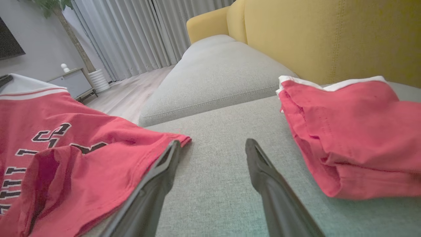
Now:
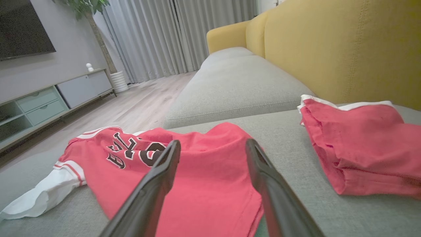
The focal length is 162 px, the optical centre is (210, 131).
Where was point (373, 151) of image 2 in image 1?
[370, 141]
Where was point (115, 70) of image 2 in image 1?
[94, 69]
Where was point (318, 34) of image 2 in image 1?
[298, 10]
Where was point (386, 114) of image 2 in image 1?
[379, 91]
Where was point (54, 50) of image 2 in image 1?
[23, 53]
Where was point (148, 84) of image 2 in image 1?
[131, 81]
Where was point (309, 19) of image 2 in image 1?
out of view
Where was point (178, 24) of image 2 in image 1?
[155, 14]
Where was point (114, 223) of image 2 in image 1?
on the gripper
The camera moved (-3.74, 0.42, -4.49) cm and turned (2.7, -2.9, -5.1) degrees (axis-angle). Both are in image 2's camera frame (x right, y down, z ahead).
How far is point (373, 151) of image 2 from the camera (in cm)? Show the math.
Same point in image 1: (370, 141)
Lens distortion: too large to triangulate
Estimated depth ≈ 16.5 cm
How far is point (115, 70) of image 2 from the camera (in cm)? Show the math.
Same point in image 1: (94, 69)
Lens distortion: small
Corrected for the turn = (94, 69) rotated by (-2.7, 2.9, 5.1) degrees = (113, 70)
Disparity in x = 113 − 115 = -2 px, too small to triangulate
Estimated depth ≈ 301.7 cm
